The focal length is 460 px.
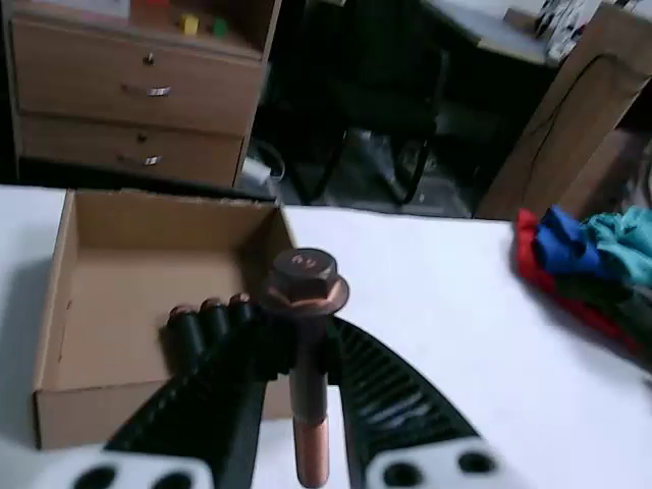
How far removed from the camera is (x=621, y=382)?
42.3cm

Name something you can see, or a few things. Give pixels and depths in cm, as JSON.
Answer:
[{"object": "box", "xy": [80, 408], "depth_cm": 21.8}, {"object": "copper bolt", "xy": [305, 290], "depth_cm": 11.4}]

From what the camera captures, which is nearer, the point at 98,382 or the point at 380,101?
the point at 98,382

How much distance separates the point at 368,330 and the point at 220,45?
89.8 cm

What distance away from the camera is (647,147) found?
1.794 m

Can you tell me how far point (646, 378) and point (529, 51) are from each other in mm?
1785

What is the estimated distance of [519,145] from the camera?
6.803 feet

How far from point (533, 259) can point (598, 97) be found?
4.985 feet

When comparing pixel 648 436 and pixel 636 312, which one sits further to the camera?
pixel 636 312

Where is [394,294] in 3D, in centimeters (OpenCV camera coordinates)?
(6.3, 4.7, 42.4)

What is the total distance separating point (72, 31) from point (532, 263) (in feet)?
3.171

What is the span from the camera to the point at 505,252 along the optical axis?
0.546 metres

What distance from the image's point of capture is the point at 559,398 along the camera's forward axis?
0.384 m

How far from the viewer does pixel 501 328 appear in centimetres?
43.4

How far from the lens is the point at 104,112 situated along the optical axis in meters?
1.062

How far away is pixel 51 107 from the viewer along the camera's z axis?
1.025 m

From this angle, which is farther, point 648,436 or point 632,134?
point 632,134

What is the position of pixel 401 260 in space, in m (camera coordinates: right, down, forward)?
(0.077, 0.017, 0.467)
